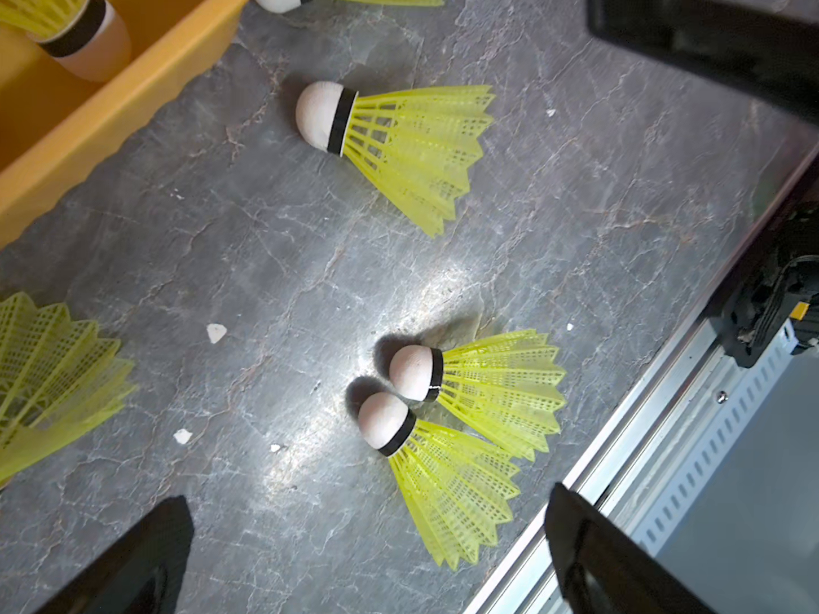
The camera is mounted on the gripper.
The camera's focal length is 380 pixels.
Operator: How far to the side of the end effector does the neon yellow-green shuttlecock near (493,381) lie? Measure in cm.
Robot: 6.0 centimetres to the right
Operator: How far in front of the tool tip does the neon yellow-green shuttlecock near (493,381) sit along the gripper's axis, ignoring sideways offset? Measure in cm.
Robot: 8.7 centimetres
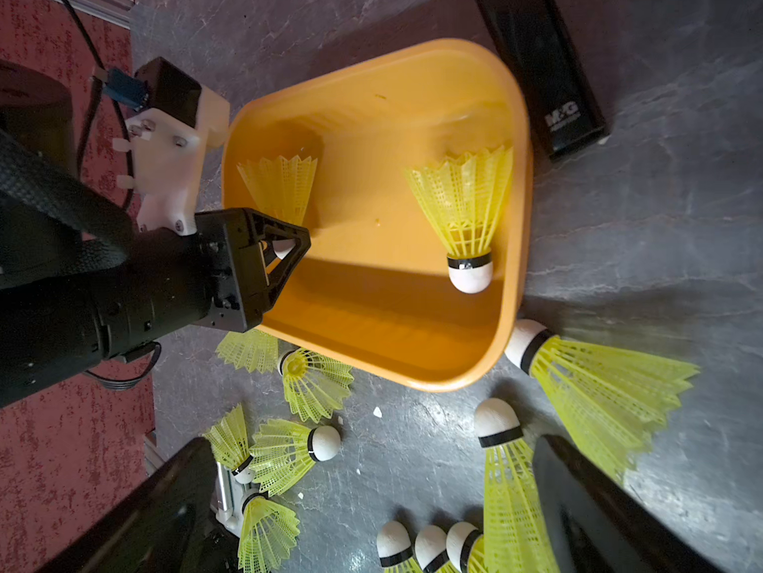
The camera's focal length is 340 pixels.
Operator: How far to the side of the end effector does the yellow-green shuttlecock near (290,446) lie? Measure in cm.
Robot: 7.8 centimetres to the left
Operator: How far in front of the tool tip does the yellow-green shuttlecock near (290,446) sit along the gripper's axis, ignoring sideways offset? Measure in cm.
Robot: 14.7 centimetres
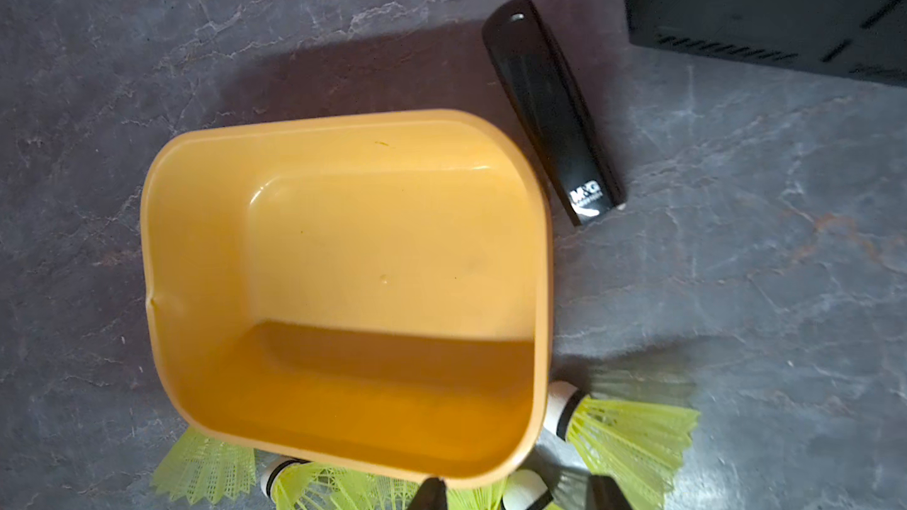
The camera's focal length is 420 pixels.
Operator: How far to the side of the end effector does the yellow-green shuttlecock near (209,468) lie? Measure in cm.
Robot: 20.9 centimetres to the left
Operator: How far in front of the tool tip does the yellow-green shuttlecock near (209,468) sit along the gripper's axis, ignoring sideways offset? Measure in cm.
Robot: 13.5 centimetres
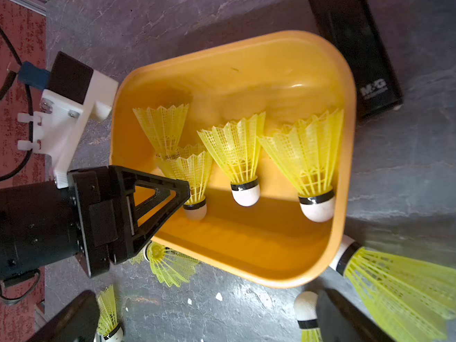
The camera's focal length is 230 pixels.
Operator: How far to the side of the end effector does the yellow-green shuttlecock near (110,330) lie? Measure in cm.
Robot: 15.3 centimetres to the left
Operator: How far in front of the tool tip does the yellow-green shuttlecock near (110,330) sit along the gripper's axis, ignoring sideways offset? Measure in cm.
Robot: 16.1 centimetres
